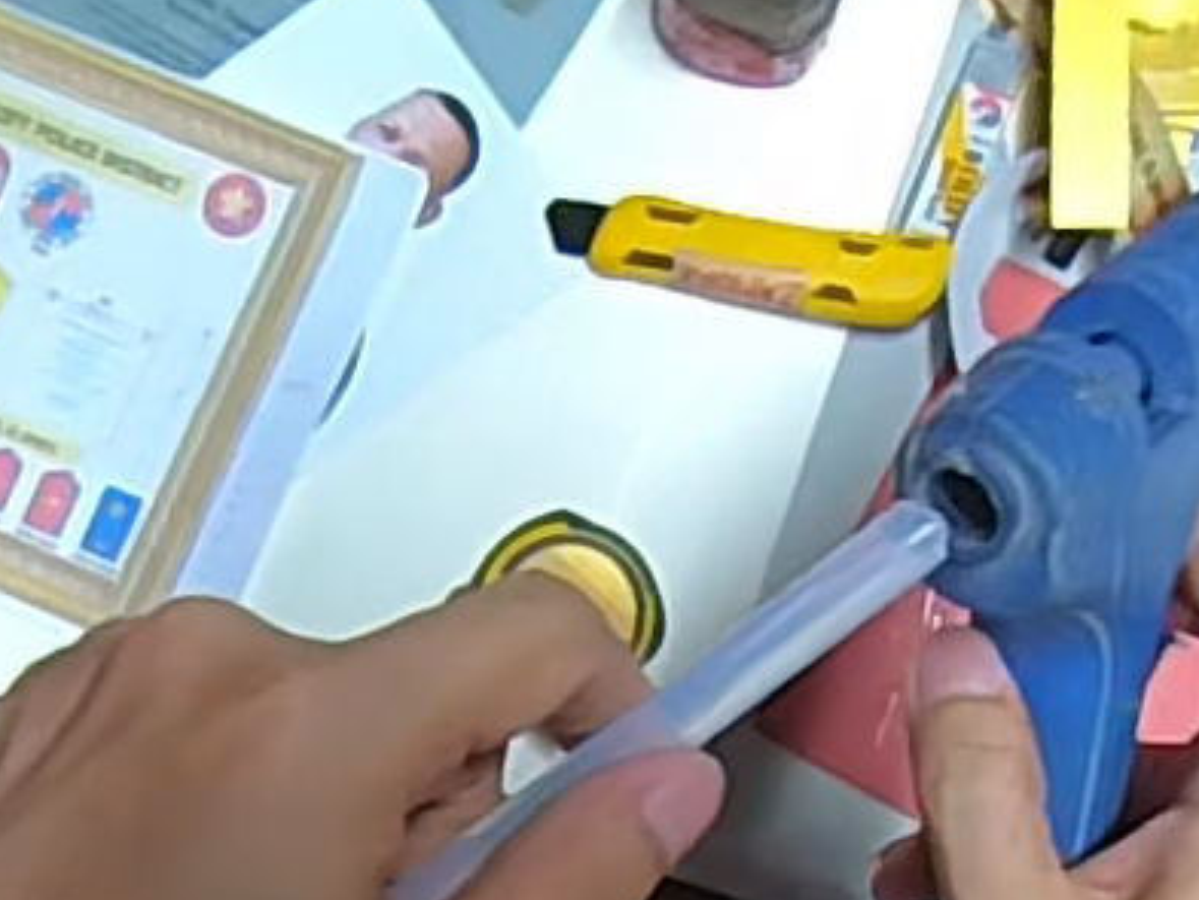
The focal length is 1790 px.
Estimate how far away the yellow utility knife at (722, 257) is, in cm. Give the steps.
Edge pixels: (548, 235), (946, 291)
True span across the line of sight ~ 14.5 cm
Apparent span = sqrt((946 - 548)**2 + (291 - 235)**2) = 402 px
Depth = focal length * true span / apparent span = 1790 * 14.5 / 402 = 64.6 cm
